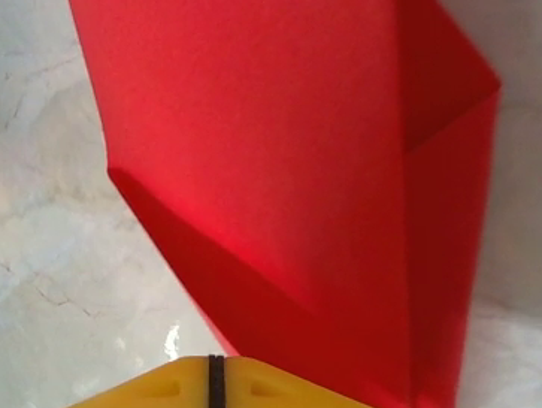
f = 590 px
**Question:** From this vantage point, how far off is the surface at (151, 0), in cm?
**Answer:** About 11.2 cm.

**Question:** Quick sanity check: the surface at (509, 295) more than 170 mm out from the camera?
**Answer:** No.

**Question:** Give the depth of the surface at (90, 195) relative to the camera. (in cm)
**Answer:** About 16.4 cm.

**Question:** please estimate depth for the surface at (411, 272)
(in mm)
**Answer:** About 103 mm.

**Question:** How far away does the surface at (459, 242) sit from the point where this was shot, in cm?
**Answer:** About 9.9 cm.

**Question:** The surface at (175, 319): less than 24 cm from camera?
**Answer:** Yes.

